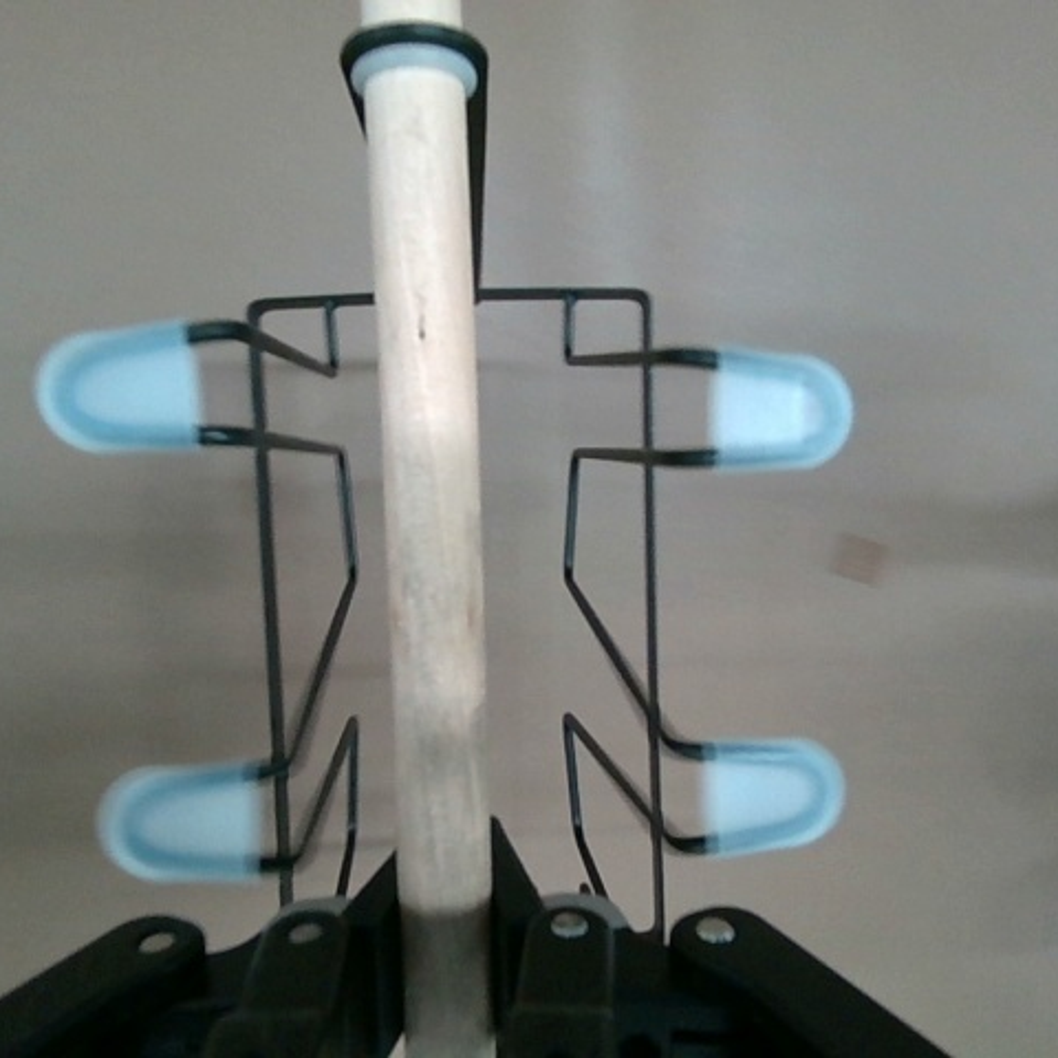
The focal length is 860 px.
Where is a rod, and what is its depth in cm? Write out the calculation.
Pixel: (415, 109)
Edge pixels: (388, 563), (481, 559)
Apparent span = √((481 - 388)² + (563 - 559)²) = 93 px
Physical span ≈ 1.4 cm
Depth = focal length × physical span / apparent span = 860 × 1.4 / 93 = 12.9 cm
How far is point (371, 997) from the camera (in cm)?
12.0
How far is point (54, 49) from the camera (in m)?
0.364
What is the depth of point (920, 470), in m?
0.464
